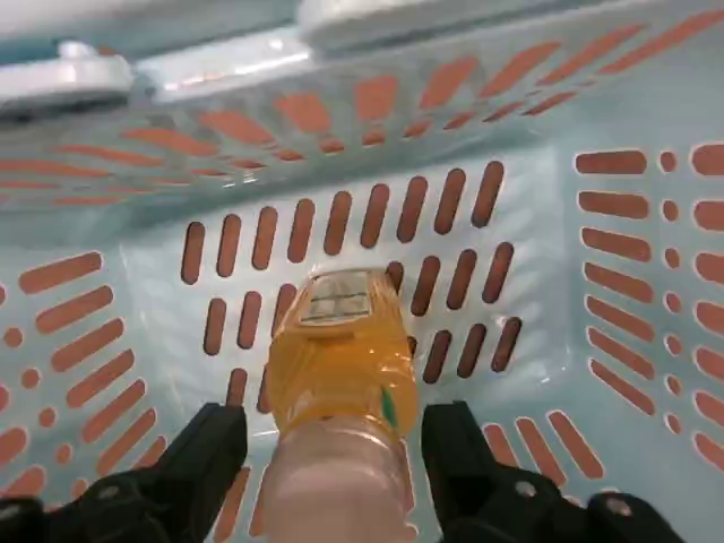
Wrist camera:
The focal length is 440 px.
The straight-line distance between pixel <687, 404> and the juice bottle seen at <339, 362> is 5.8 inches.
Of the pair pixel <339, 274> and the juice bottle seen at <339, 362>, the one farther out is pixel <339, 274>.
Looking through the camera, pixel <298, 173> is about 9.5 inches away.
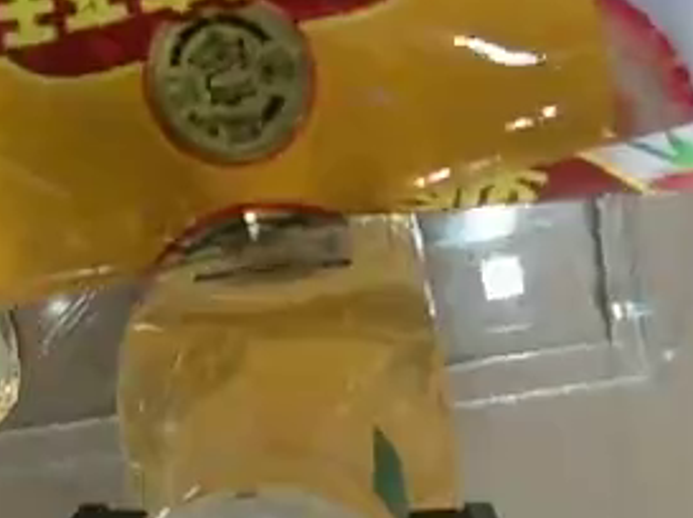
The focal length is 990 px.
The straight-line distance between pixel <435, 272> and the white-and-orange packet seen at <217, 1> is 7.6 inches.
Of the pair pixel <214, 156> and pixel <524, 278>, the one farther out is pixel <524, 278>.
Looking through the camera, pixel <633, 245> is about 11.3 inches away.
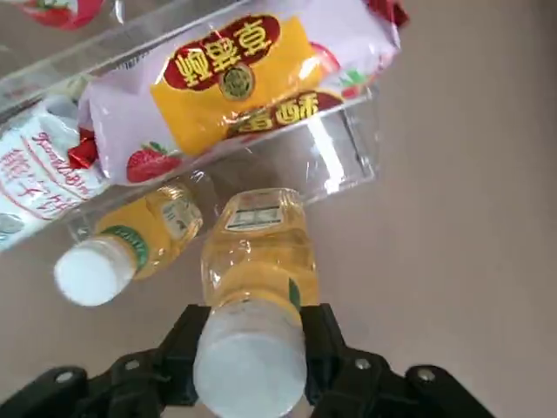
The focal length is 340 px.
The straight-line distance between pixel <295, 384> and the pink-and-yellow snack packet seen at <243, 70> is 5.5 inches.
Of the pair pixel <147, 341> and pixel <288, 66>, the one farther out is pixel <147, 341>.
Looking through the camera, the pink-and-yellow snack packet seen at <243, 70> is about 6.4 inches away.
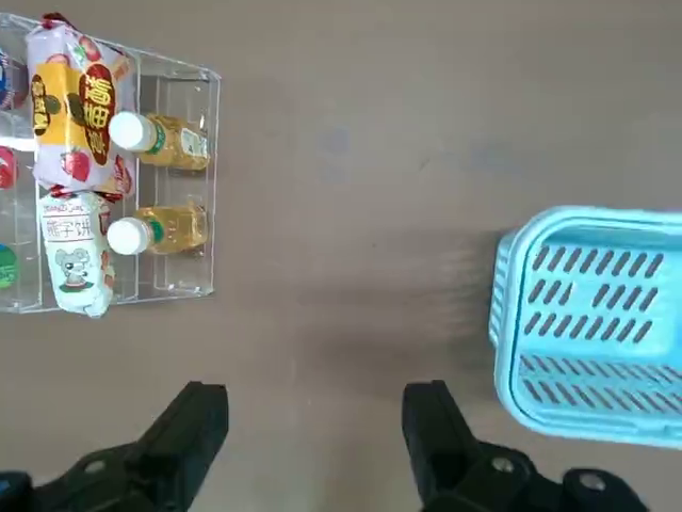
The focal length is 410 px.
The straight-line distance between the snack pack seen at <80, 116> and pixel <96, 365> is 15.8 inches.
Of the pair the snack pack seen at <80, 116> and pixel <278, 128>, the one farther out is pixel <278, 128>.
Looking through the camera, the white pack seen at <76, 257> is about 17.8 inches away.
